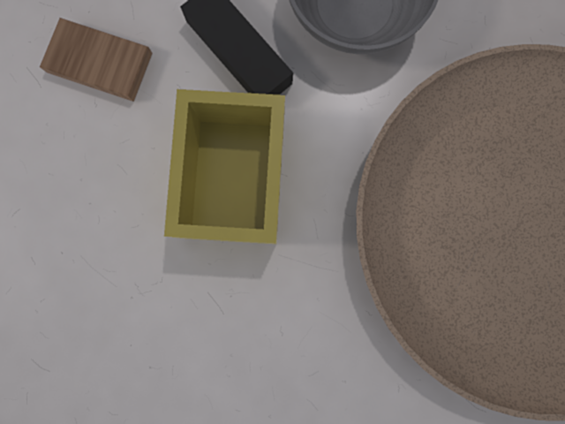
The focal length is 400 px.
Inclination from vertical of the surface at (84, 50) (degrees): 90°
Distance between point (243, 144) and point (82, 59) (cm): 13.9 centimetres
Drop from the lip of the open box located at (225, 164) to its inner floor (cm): 4.2 centimetres
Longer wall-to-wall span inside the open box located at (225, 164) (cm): 8.1 centimetres
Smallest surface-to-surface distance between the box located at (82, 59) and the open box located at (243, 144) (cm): 4.7 centimetres
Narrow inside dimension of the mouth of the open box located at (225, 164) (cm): 5.5 centimetres
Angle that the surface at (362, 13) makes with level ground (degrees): 0°
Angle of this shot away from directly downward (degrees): 5°
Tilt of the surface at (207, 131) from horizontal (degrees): 0°
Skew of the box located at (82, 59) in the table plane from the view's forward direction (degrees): 75°
